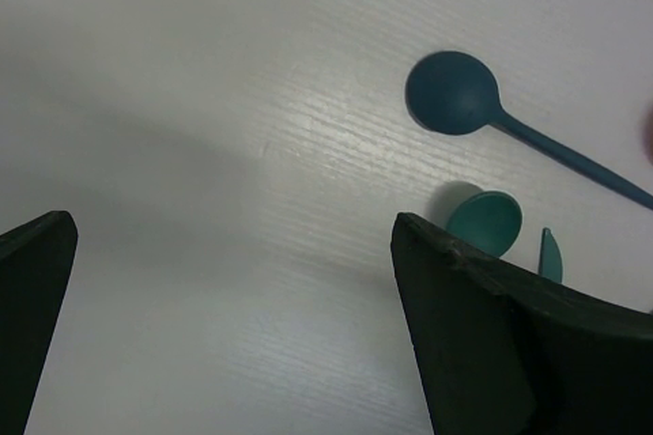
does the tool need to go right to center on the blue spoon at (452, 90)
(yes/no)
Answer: yes
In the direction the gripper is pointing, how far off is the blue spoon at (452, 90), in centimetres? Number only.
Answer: 11.0
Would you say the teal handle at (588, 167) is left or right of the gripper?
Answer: right
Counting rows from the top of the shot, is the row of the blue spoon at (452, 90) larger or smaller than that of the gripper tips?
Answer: smaller
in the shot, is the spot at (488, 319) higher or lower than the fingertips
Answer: lower
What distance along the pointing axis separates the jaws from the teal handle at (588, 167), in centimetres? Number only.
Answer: 9.3
